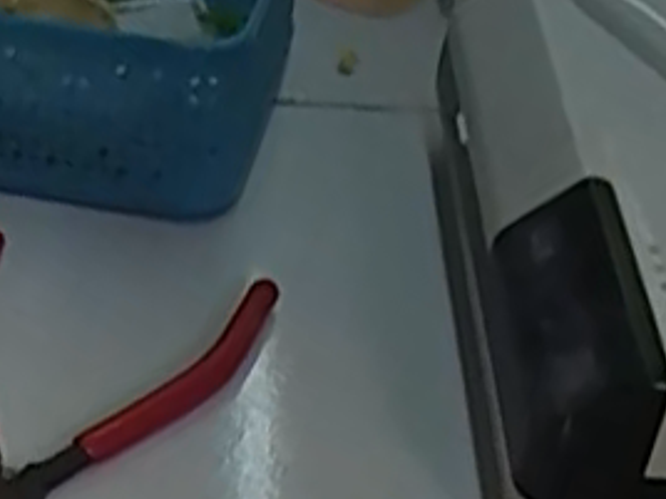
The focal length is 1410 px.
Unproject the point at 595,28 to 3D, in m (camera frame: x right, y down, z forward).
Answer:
(0.072, -0.060, 0.386)

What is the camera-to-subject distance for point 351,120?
482mm

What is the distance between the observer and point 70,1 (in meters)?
0.430

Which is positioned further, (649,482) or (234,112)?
(234,112)

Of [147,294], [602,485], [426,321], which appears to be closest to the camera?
[602,485]

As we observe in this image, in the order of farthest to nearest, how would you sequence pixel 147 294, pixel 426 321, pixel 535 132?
pixel 426 321 → pixel 147 294 → pixel 535 132

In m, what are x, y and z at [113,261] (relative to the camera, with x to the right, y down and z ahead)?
(-0.065, 0.004, 0.417)

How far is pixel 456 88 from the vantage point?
1.344 feet

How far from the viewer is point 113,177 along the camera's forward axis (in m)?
0.411

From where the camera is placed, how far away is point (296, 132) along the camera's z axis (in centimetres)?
48.5

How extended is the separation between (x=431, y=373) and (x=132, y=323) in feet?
0.350

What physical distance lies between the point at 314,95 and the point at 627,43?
0.135 meters

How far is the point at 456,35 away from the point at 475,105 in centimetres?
2.9

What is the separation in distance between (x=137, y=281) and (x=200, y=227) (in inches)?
0.97

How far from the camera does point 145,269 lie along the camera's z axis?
1.366 feet

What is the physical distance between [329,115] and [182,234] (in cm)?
8.9

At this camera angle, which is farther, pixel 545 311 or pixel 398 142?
pixel 398 142

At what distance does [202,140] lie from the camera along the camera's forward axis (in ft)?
1.321

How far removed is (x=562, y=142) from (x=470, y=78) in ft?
0.172

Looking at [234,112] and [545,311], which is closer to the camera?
[545,311]

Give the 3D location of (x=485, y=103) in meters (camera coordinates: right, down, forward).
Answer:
(0.042, -0.041, 0.390)

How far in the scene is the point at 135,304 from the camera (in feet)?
1.363

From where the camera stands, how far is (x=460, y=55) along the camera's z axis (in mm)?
406
